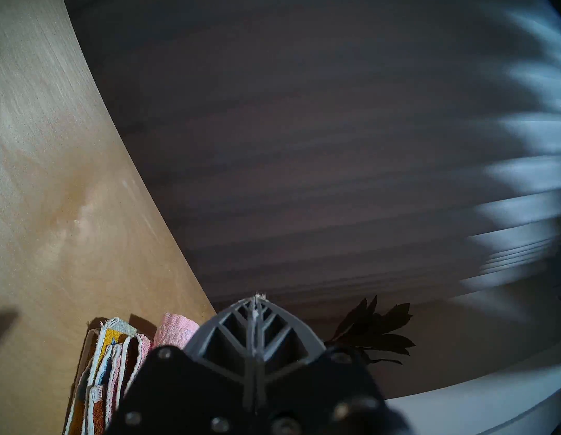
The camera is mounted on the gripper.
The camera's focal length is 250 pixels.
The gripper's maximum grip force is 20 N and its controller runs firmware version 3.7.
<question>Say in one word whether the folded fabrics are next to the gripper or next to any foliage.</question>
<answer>Gripper</answer>
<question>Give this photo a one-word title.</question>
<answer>Robotics</answer>
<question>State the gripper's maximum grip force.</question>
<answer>The gripper's maximum grip force is 20 N.</answer>
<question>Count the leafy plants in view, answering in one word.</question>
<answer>One</answer>
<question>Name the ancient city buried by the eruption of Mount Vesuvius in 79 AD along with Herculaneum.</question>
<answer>Pompeii</answer>
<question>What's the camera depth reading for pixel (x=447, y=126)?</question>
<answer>0.945 metres.</answer>
